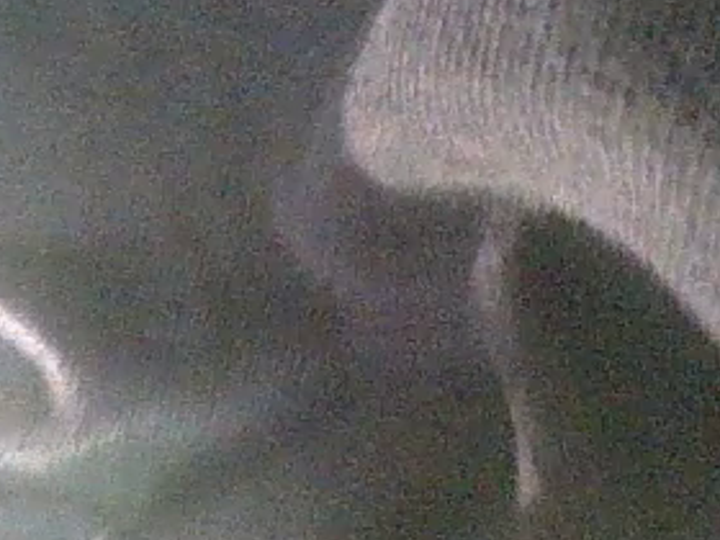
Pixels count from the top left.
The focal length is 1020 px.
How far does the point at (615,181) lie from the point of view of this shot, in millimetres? 76 mm
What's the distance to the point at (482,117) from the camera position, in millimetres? 77 mm
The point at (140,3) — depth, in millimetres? 89 mm
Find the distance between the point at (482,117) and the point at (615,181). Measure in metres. 0.011 m
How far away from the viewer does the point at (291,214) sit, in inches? 3.7 in
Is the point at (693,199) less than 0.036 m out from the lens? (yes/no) No
